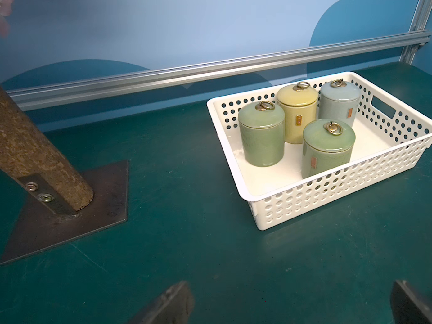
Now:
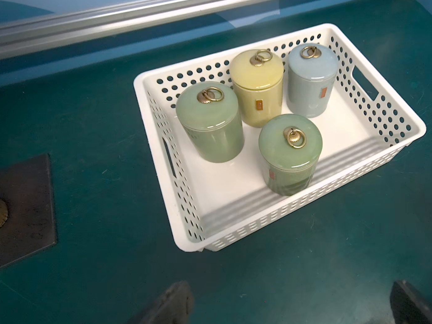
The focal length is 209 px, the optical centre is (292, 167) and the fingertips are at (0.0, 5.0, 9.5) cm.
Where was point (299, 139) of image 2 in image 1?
[337, 130]
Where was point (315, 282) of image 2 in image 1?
[358, 261]
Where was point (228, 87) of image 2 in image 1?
[276, 104]
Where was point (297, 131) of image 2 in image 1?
[334, 124]
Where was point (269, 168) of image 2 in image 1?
[311, 156]
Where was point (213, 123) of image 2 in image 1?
[266, 124]
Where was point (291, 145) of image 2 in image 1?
[330, 133]
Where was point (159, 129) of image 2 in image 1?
[224, 131]
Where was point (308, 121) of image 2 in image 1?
[342, 122]
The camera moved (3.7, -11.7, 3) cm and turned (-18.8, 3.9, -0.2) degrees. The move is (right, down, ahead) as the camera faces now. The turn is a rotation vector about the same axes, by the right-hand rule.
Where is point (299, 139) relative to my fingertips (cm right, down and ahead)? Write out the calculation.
In image 1: (337, 130)
Lens distortion: small
With the camera's turn undone = (337, 130) rotated by (18.8, -3.9, 0.2) degrees = (327, 53)
Disparity in y = 53 - 139 = -86 px
Pixels from centre = 53 - 167 = -114 px
Depth = (focal length * move down - pixels from centre * move ahead) / disparity = (209 * (-11.7) - (-114) * 3) / (-86) = (-2445.3 - (-342)) / (-86) = -2103.3 / (-86) = 24.5 cm
Right of the camera: about 0.9 cm
Down from the camera: about -3.0 cm
Offset = (right, down, depth) - fingertips = (0.9, -3.0, 24.5) - (0.0, 5.0, 9.5) = (0.9, -8.0, 15.0) cm
Between the fingers? no
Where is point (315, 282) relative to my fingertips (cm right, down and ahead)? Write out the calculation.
In image 1: (358, 261)
Lens distortion: small
With the camera's turn undone = (358, 261) rotated by (18.8, -3.9, 0.2) degrees = (338, 186)
Disparity in y = 186 - 282 = -96 px
Pixels from centre = 186 - 167 = 19 px
Depth = (focal length * move down - pixels from centre * move ahead) / disparity = (209 * (-11.7) - 19 * 3) / (-96) = (-2445.3 - 57) / (-96) = -2502.3 / (-96) = 26.1 cm
Right of the camera: about 2.9 cm
Down from the camera: about 13.4 cm
Offset = (right, down, depth) - fingertips = (2.9, 13.4, 26.1) - (0.0, 5.0, 9.5) = (2.9, 8.4, 16.6) cm
Between the fingers? no
